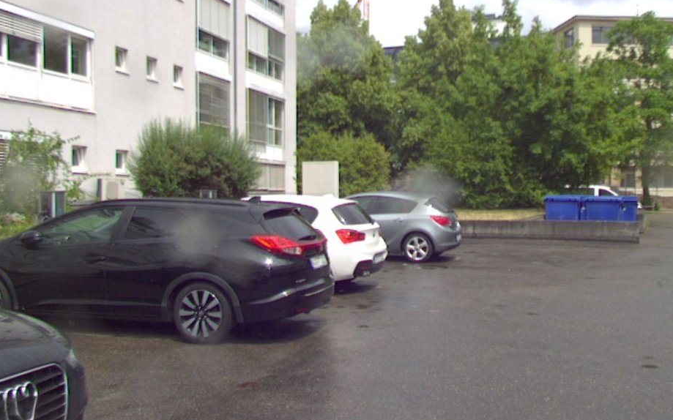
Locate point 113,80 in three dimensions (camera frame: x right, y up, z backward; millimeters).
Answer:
(-6653, 3778, -22139)

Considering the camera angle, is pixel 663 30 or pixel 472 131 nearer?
pixel 472 131

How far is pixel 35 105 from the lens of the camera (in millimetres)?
19038

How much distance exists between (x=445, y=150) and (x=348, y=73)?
58.7 feet

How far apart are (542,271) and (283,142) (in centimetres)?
2297

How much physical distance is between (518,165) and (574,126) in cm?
262

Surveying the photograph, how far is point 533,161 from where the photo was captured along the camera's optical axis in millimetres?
29469

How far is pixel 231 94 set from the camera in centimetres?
2977

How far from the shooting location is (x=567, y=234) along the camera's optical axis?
19.4m

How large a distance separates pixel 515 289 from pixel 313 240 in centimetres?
463

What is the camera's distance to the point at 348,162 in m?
30.3

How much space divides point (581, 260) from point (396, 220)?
14.0 feet

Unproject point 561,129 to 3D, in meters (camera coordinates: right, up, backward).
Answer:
(9.12, 3.15, -29.10)

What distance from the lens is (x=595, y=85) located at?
27893 mm

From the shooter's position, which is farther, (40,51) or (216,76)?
(216,76)

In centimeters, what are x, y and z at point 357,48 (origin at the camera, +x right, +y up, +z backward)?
(132, 959, -4439)

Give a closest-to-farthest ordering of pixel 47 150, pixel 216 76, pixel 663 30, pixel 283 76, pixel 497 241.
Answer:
pixel 47 150 < pixel 497 241 < pixel 216 76 < pixel 283 76 < pixel 663 30

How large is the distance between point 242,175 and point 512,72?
551 inches

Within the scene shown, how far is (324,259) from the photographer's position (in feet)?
26.3

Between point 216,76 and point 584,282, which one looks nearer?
point 584,282

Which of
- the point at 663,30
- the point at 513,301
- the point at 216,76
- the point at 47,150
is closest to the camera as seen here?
the point at 513,301

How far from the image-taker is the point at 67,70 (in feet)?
66.7

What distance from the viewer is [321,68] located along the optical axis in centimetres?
4456
